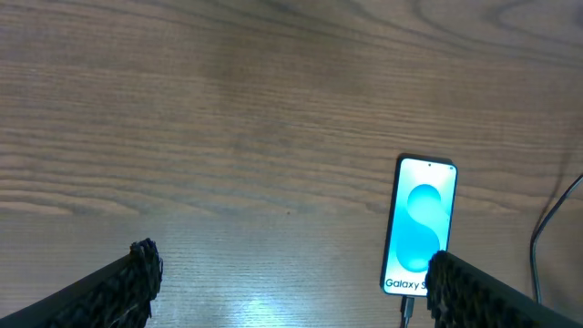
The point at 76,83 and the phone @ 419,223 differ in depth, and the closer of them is the point at 76,83.
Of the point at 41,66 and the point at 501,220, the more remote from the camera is the point at 501,220.
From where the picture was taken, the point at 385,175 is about 34.3 centimetres away.
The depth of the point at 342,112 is 33.4 centimetres.
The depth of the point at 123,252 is 29.2 centimetres.
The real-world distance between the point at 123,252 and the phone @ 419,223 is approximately 31.9 centimetres.
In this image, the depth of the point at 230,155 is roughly 31.1 centimetres.
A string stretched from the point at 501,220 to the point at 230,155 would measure 34.5 centimetres.
